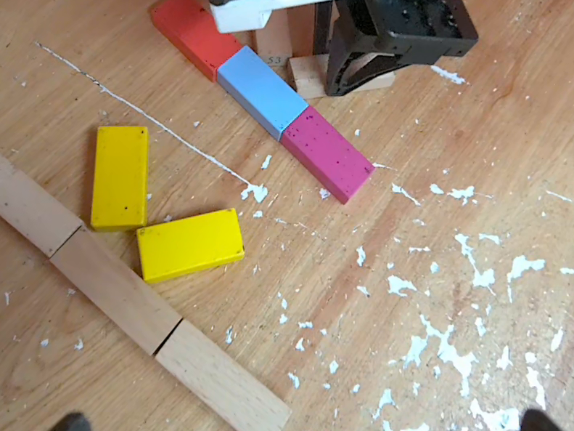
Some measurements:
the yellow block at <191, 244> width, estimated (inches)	1.2
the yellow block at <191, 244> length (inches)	2.3
